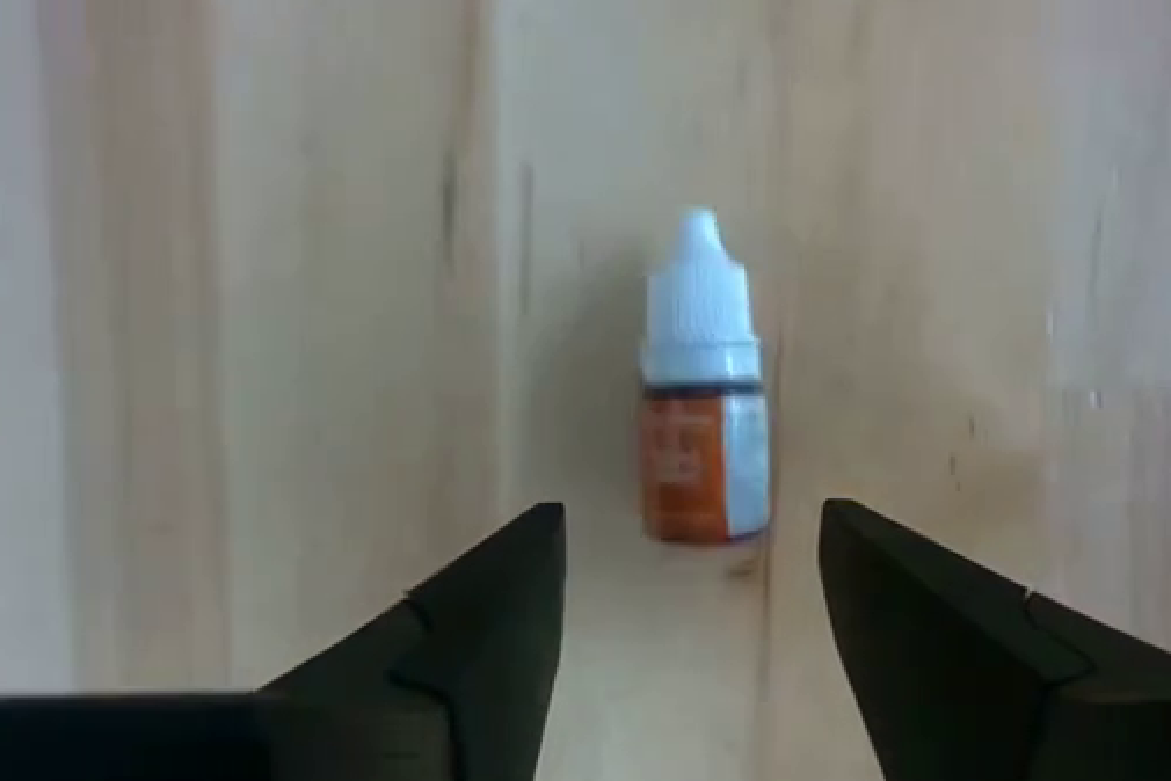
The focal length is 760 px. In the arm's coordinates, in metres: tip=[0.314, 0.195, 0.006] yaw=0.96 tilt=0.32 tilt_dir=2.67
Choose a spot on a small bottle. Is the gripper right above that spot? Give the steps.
Small bottle: at (703, 441)
Going straight down, the gripper lands at: (711, 542)
Gap right in the image ≈ -0.001 m
Gap up in the image ≈ 0.015 m
Image right, in the arm's axes = (cos(yaw), sin(yaw)) = (cos(0.96), sin(0.96)) = (0.574, 0.819)
Image up, in the arm's axes = (-sin(yaw), cos(yaw)) = (-0.819, 0.574)
Move = gap right · image right + gap up · image up = -0.001 · (0.574, 0.819) + 0.015 · (-0.819, 0.574) = (-0.013, 0.008) m
Goal = tip + move = (0.314, 0.195) + (-0.013, 0.008) = (0.301, 0.203) m
Length of the move = √((-0.013)² + 0.008²) = 0.015 m
Lined up (within 0.02 m)? 0.015 < 0.02, so yes
